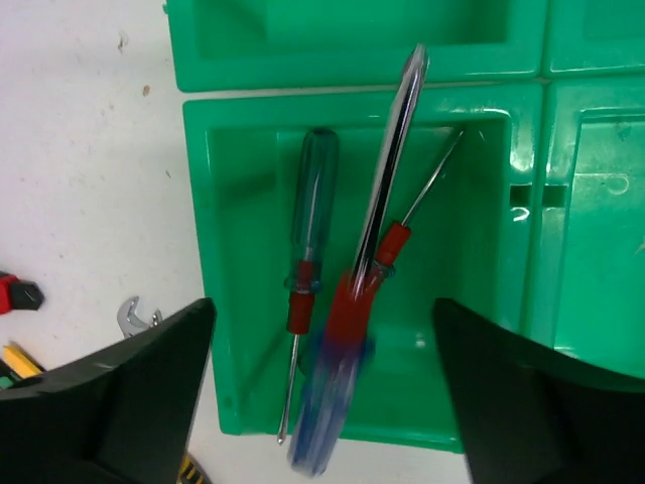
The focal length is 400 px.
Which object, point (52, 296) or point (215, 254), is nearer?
point (215, 254)

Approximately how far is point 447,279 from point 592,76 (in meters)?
0.120

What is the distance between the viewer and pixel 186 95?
21.7cm

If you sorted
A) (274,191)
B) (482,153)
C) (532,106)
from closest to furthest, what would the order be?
(532,106), (482,153), (274,191)

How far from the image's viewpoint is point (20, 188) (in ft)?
0.825

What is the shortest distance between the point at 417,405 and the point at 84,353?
0.757 feet

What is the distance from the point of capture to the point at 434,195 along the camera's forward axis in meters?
0.203

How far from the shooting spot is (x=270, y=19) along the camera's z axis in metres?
0.194

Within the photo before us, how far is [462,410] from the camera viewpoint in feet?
0.399

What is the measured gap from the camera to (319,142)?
7.41 inches

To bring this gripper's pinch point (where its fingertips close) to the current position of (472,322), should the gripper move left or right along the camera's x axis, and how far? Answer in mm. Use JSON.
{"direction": "right", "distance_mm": 44}

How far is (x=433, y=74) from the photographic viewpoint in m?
0.122

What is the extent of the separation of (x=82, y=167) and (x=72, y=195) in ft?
0.065

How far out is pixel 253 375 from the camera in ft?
0.613

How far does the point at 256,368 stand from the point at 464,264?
112mm

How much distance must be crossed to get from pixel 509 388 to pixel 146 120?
22.4 centimetres

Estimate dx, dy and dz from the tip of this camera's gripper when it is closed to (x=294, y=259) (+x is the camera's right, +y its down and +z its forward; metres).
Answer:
(-0.014, -0.016, 0.052)

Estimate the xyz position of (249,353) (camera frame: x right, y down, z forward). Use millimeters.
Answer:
(-36, 50, 181)

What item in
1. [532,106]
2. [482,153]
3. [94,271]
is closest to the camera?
[532,106]

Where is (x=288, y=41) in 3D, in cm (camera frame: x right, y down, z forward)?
(-1.9, -10.1, 19.6)

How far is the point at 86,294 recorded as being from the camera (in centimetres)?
26.4

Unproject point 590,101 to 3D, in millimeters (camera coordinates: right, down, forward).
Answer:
(78, -42, 116)

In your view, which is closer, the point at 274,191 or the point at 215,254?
the point at 215,254

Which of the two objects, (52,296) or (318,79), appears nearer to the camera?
(318,79)

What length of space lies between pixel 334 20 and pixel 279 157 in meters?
0.072

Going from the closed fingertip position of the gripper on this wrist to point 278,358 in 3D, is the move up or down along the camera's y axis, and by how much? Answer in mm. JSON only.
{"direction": "down", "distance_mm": 39}

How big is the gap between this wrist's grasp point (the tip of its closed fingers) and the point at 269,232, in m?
0.068
